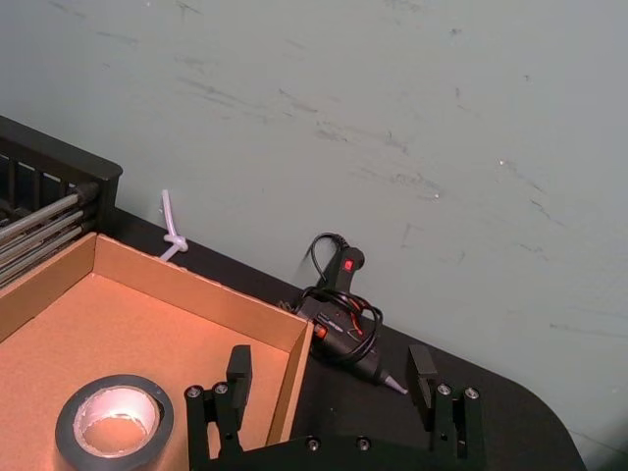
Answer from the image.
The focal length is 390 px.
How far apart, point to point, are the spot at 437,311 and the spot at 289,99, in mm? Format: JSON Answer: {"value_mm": 268}
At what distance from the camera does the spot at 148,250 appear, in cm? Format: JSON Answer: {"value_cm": 38.8}
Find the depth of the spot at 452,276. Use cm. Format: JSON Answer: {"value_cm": 40.1}
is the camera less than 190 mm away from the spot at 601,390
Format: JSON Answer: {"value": false}
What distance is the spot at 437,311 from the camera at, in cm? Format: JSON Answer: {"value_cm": 42.2}
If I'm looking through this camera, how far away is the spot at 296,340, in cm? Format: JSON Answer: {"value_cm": 33.4}
